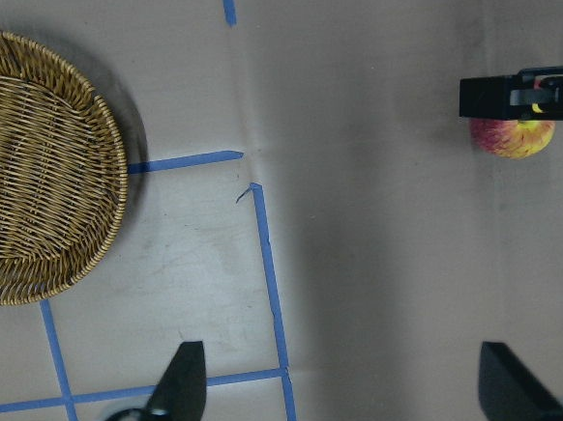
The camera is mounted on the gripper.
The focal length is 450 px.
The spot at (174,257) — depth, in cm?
~45.9 cm
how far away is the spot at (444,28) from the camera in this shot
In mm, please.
~418 mm
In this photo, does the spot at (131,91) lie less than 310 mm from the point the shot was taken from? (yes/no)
No
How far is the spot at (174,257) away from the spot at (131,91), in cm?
~16.8 cm
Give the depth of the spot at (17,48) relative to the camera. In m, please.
~0.399 m
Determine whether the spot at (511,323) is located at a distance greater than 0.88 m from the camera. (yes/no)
No
